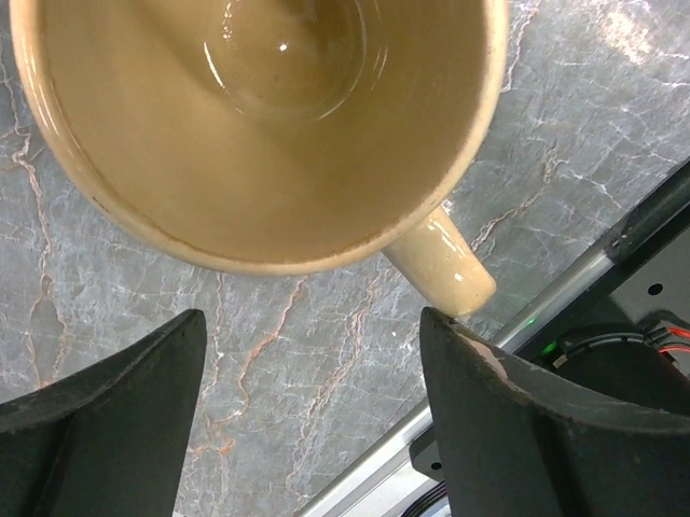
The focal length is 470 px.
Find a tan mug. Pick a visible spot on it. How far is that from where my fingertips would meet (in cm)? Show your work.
Where the fingertips would meet: at (310, 318), depth ≈ 14.9 cm
Tan mug: at (263, 126), depth ≈ 15.8 cm
Forward = object depth − fingertip depth = 15.8 − 14.9 = 0.9 cm
Right of the fingertips ≈ -1.6 cm
Down from the fingertips ≈ -6.4 cm
Straight-line distance = √(forward² + right² + down²) = √(0.9² + (-1.6)² + (-6.4)²) = 6.7 cm
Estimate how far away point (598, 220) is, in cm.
19.9
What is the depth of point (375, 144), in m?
0.12
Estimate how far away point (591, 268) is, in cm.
20.9
